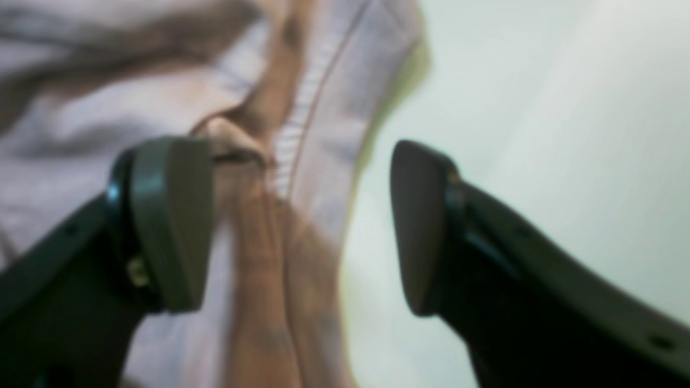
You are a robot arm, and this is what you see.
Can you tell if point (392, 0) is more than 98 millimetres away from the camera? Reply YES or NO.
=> YES
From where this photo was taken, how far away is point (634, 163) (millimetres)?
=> about 181 millimetres
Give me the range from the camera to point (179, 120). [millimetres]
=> about 107 millimetres
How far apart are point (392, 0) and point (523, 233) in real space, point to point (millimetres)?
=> about 87 millimetres
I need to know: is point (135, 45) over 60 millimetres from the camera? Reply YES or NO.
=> YES
